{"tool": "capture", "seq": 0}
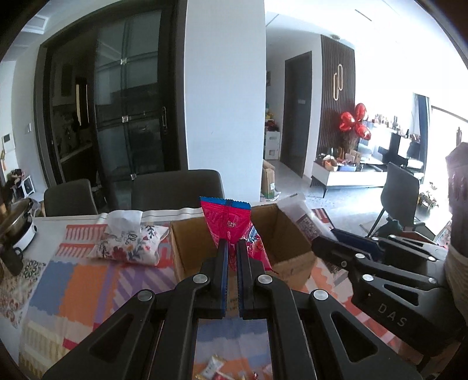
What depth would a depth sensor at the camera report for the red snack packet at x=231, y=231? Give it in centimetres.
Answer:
12 centimetres.
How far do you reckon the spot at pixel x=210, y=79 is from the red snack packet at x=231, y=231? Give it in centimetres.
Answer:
128 centimetres.
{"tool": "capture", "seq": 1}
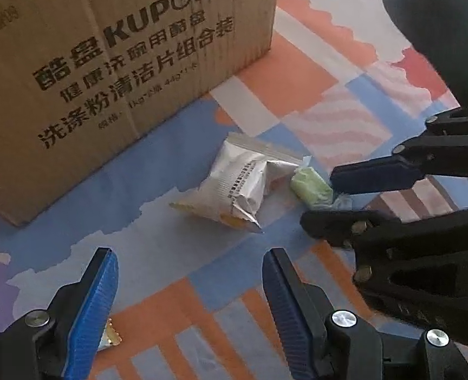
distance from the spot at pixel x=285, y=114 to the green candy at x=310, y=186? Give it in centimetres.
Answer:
6 centimetres.
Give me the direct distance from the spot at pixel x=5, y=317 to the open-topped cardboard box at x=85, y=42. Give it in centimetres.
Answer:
17 centimetres.
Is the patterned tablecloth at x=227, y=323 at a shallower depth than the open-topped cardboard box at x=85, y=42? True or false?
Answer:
False.
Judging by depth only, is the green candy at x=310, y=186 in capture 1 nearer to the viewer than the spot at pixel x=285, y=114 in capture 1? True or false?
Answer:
True.
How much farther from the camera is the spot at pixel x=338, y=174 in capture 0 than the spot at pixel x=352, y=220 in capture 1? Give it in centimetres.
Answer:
189 centimetres.
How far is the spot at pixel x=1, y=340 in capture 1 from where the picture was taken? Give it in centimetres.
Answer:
6 centimetres.
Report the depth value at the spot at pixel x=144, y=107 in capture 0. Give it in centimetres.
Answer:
114 centimetres.
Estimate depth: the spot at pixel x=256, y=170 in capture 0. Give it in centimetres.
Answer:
147 centimetres.
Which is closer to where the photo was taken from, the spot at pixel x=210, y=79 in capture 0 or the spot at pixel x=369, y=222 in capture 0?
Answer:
The spot at pixel x=210, y=79 in capture 0.
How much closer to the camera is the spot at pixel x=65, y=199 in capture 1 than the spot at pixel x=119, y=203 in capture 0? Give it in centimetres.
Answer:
131 centimetres.
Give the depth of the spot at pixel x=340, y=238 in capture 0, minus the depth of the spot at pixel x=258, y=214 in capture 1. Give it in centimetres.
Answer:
-5 centimetres.
